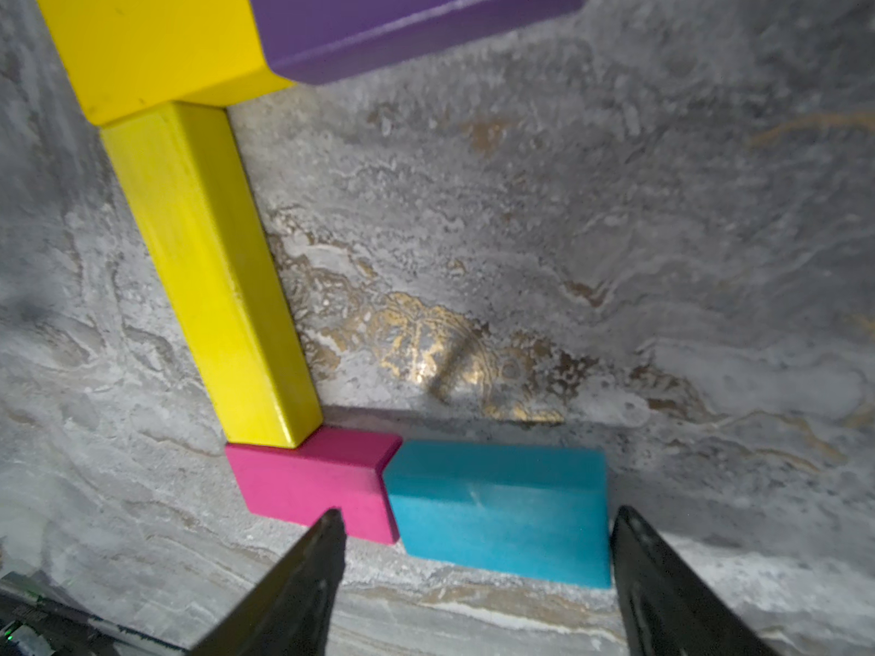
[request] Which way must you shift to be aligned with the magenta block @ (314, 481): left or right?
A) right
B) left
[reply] B
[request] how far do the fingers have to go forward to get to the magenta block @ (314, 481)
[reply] 1.9 cm
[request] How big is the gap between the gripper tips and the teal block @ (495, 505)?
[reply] 0.7 cm
